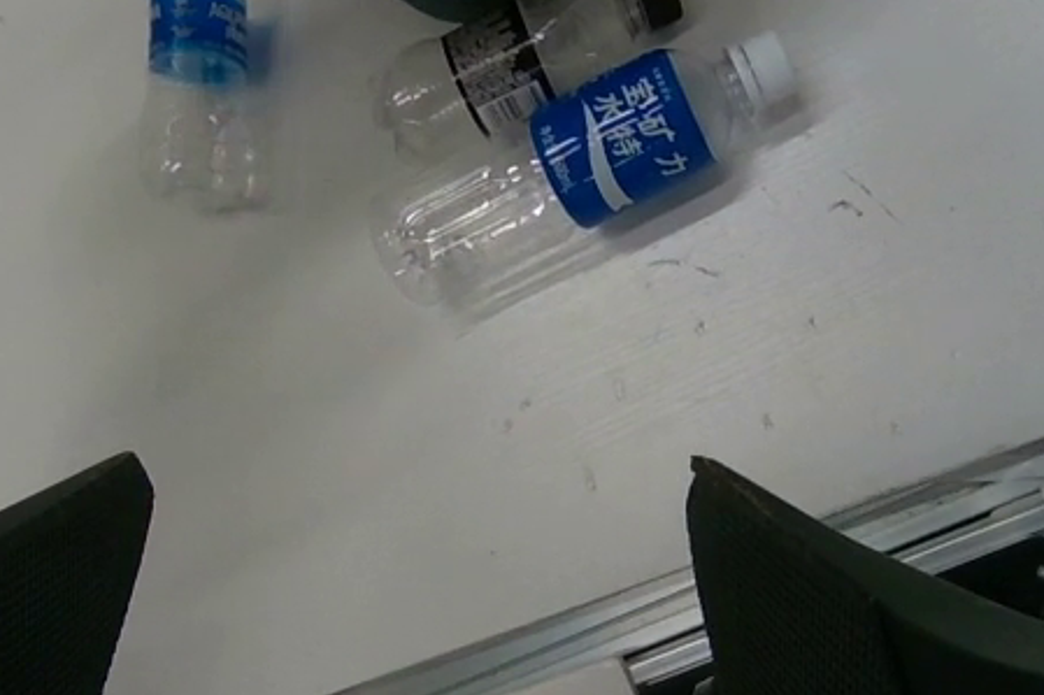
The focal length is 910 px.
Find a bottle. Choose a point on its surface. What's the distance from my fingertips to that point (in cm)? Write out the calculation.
Where the fingertips would meet: at (415, 480), depth: about 14.9 cm
Bottle: at (466, 87), depth: about 43.8 cm
Forward = object depth - fingertip depth = 43.8 - 14.9 = 28.9 cm
Right of the fingertips: about 1.2 cm
Down from the fingertips: about -15.7 cm
Straight-line distance = sqrt(forward^2 + right^2 + down^2) = sqrt(28.9^2 + 1.2^2 + (-15.7)^2) = 32.9 cm
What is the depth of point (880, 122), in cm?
41.4
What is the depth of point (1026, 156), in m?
0.39
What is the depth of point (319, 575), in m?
0.53
